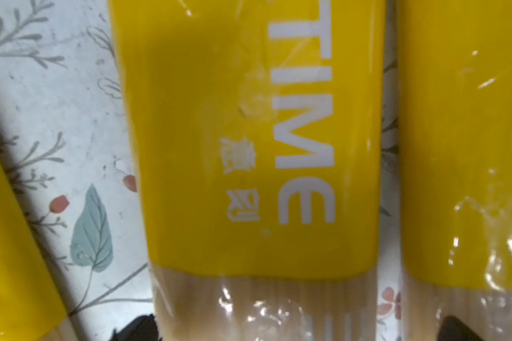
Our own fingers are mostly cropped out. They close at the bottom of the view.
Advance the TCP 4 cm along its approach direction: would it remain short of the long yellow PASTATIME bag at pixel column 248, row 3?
no
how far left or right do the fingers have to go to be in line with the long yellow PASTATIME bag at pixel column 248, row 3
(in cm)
left: 1.1
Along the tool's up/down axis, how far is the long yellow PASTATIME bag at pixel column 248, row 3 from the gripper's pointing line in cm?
up: 9.0
